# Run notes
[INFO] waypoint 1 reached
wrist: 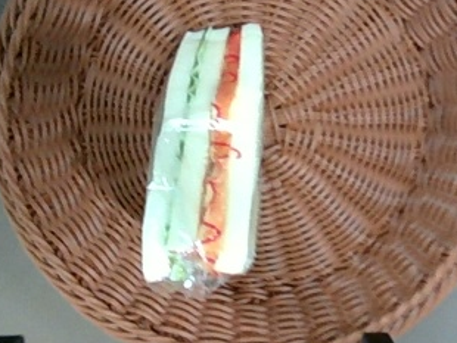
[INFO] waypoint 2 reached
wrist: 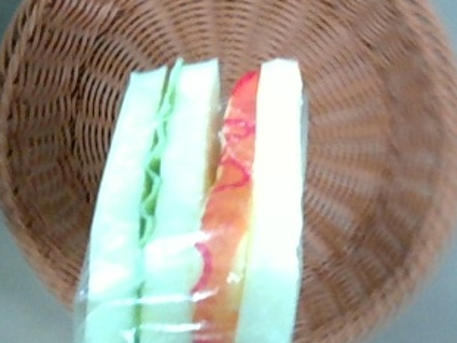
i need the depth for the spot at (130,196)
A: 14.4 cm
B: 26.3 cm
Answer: A: 14.4 cm
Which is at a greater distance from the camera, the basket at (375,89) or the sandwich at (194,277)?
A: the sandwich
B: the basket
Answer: B: the basket
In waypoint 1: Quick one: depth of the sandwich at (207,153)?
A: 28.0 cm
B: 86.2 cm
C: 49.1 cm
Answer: A: 28.0 cm
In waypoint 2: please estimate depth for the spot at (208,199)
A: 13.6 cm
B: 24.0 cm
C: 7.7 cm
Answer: A: 13.6 cm
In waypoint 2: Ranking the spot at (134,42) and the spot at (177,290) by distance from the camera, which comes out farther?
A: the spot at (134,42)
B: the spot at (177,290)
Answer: A: the spot at (134,42)
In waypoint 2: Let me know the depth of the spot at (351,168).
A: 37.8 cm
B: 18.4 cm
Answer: A: 37.8 cm
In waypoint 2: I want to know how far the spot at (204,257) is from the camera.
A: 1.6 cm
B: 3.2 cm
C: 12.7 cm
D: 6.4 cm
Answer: C: 12.7 cm
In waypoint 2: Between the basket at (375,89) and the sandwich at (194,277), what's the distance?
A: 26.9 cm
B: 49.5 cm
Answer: A: 26.9 cm
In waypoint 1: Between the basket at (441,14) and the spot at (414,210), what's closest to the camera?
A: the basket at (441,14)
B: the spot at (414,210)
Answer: A: the basket at (441,14)
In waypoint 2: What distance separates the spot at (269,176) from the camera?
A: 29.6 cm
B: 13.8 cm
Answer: B: 13.8 cm
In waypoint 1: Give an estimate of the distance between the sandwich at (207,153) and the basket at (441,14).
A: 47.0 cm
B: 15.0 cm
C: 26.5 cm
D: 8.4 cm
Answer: B: 15.0 cm
